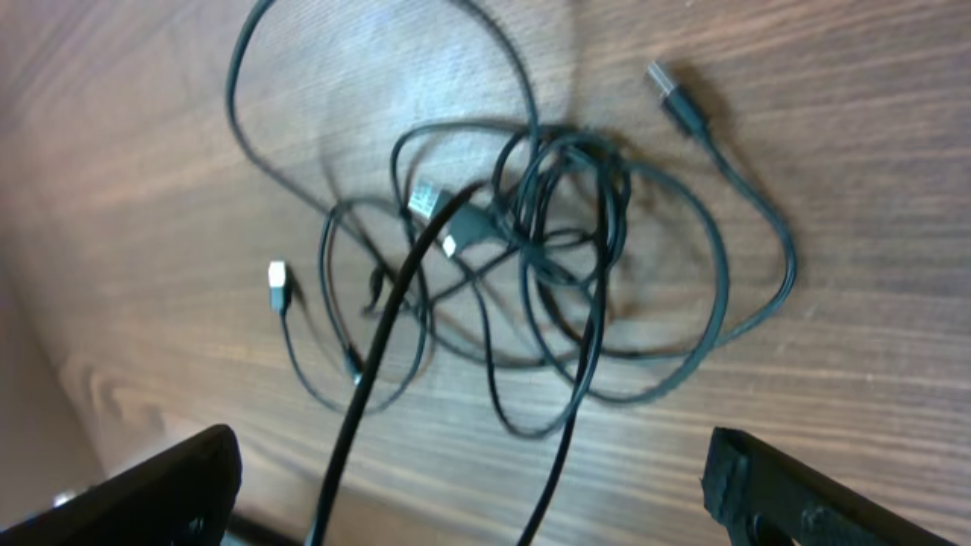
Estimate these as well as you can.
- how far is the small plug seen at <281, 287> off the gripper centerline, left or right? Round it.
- left 5 in
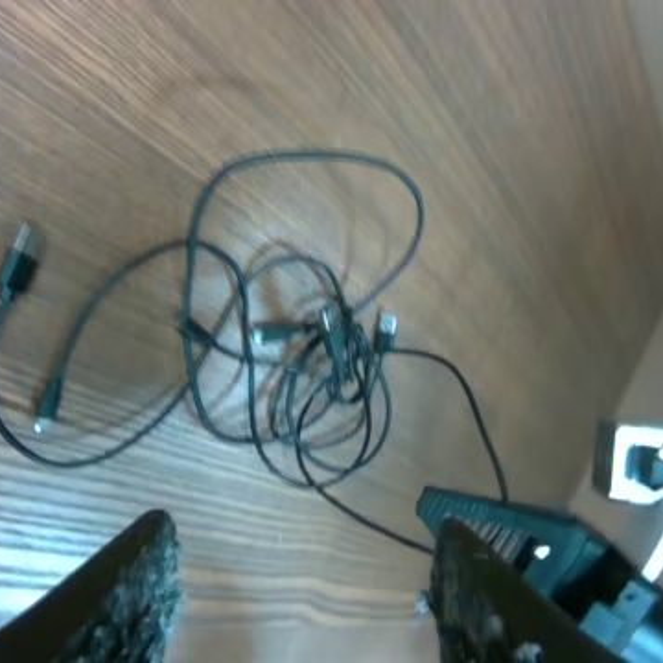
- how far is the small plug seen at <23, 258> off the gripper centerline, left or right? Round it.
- left 5 in
